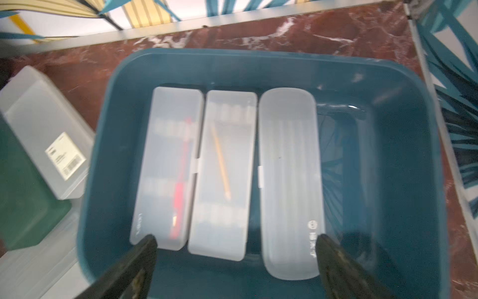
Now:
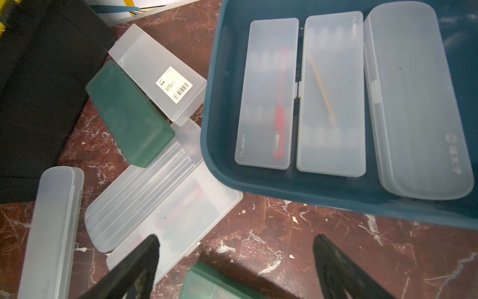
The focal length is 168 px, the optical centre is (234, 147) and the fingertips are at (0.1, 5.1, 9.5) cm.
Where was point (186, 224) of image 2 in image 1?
out of view
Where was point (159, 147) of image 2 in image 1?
[47, 228]
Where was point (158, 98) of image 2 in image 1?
[47, 170]
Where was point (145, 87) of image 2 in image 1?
[33, 152]
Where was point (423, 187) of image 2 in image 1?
[287, 269]
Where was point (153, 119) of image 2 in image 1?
[38, 197]
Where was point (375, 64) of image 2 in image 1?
[262, 150]
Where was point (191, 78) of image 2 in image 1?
[85, 150]
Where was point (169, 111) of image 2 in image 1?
[57, 188]
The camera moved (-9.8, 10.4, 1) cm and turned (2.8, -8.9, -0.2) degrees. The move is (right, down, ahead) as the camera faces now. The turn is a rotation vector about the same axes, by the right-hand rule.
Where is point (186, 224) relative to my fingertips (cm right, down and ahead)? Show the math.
Same point in image 1: out of view, so can't triangulate
Depth by eye ≈ 21.6 cm
Right of the camera ≈ -6.2 cm
Down from the camera ≈ 9.3 cm
Offset = (right, down, depth) - fingertips = (-6.2, 9.3, 21.6) - (0.1, 5.1, 9.5) = (-6.3, 4.2, 12.1) cm
Between the fingers? no
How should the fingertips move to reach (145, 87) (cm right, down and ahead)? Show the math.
Same point in image 1: (33, 152)
Lens distortion: small
Without the rotation = (33, 152) rotated by (-2.8, 8.9, 0.2) degrees = (86, 158)
Disparity in y = 158 - 87 = 71 px
Pixels from centre = 158 - 147 = 11 px
Depth = (focal length · move down - pixels from centre · move ahead) / disparity = (168 · 10.4 - 11 · 1) / 71 = (1747.2 - 11) / 71 = 1736.2 / 71 = 24.5 cm
Right of the camera ≈ -13.1 cm
Down from the camera ≈ -8.1 cm
Offset = (right, down, depth) - fingertips = (-13.1, -8.1, 24.5) - (0.1, 5.1, 9.5) = (-13.2, -13.2, 15.0) cm
Between the fingers? no
